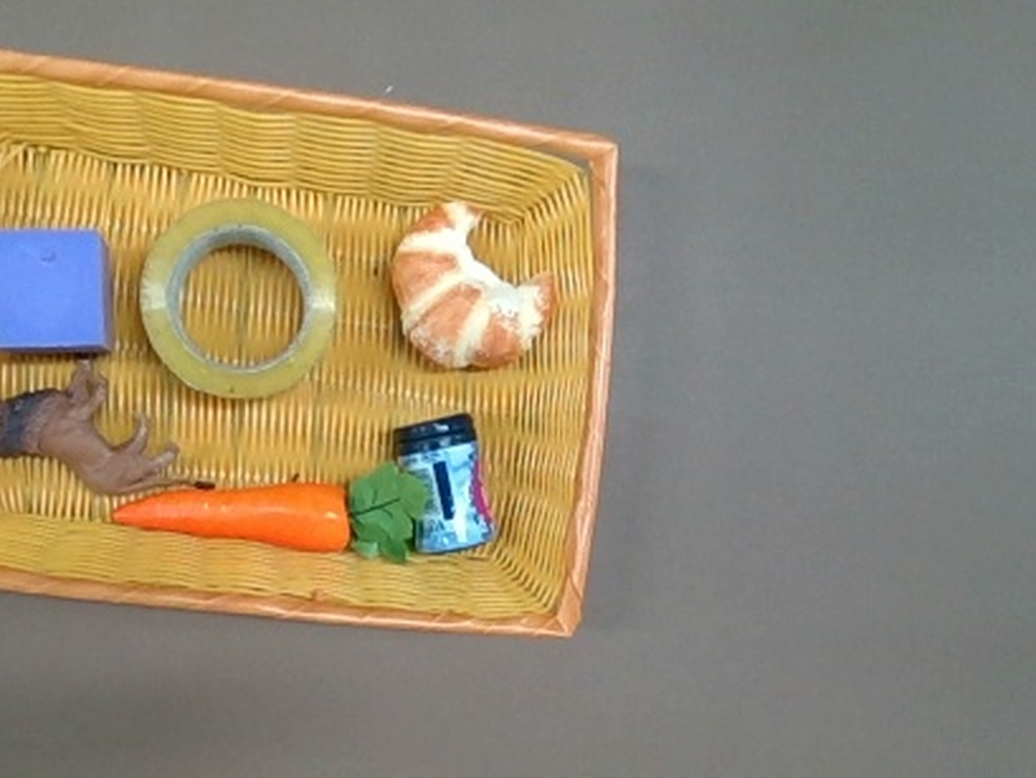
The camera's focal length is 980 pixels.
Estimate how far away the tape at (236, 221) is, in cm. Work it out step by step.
Actual size ~ 10.9 cm
Edge pixels: (238, 201), (238, 396)
Size in pixels = 396 - 201 = 195 px
Depth = focal length * actual size / size in pixels = 980 * 10.9 / 195 = 54.8 cm
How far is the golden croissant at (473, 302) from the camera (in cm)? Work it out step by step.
Actual size ~ 9.6 cm
Edge pixels: (400, 242), (528, 347)
Size in pixels = sqrt((528 - 400)**2 + (347 - 242)**2) = 166 px
Depth = focal length * actual size / size in pixels = 980 * 9.6 / 166 = 56.7 cm
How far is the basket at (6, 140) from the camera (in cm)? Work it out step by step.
Actual size ~ 28.6 cm
Edge pixels: (217, 609), (264, 86)
Size in pixels = sqrt((264 - 217)**2 + (609 - 86)**2) = 525 px
Depth = focal length * actual size / size in pixels = 980 * 28.6 / 525 = 53.4 cm
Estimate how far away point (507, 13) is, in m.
0.603
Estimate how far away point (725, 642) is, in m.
0.652
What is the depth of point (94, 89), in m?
0.522
